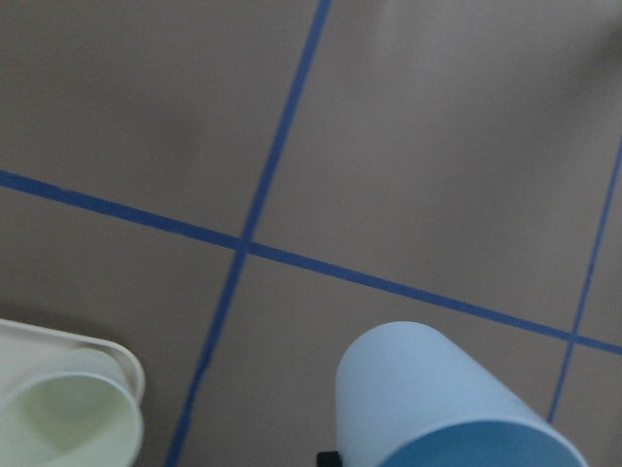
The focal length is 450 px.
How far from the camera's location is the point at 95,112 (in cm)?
31.3

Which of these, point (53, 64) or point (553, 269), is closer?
point (53, 64)

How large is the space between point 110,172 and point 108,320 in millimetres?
106

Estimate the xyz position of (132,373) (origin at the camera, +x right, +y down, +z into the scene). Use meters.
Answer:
(-0.131, 0.100, 0.332)

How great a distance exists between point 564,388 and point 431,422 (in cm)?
49.5

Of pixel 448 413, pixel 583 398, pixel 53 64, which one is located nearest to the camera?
pixel 448 413

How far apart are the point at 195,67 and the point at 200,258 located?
143 millimetres

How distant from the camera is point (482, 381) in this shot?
158mm

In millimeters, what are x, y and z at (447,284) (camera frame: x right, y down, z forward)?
(135, 48, 449)

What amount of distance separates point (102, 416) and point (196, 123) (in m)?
0.225

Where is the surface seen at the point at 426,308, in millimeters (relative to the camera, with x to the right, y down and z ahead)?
(112, 71, 441)

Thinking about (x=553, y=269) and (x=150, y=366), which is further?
(x=553, y=269)

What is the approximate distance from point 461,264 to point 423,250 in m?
0.050

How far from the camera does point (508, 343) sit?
1.605ft

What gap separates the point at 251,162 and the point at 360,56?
13.6 cm

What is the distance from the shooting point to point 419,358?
170 mm

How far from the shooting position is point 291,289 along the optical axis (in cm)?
38.2

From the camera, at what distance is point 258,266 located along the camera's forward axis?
1.209 ft

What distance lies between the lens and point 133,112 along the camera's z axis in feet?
1.057

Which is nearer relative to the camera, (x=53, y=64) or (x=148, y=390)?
(x=53, y=64)

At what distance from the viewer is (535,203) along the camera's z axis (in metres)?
0.490

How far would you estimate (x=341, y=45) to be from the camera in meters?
0.383

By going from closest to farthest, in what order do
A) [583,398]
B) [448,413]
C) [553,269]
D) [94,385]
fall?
1. [448,413]
2. [94,385]
3. [553,269]
4. [583,398]
